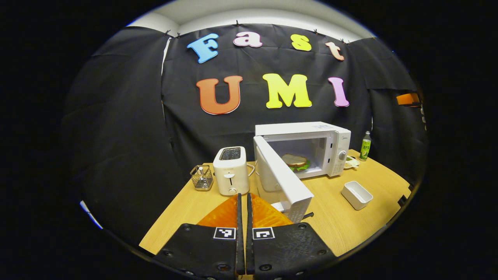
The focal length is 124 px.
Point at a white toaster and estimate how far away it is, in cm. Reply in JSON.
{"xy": [231, 171], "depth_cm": 41.4}
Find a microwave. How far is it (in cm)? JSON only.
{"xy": [307, 148], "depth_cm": 62.2}
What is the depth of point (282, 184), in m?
0.157
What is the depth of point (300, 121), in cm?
85.7
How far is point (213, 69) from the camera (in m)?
0.714
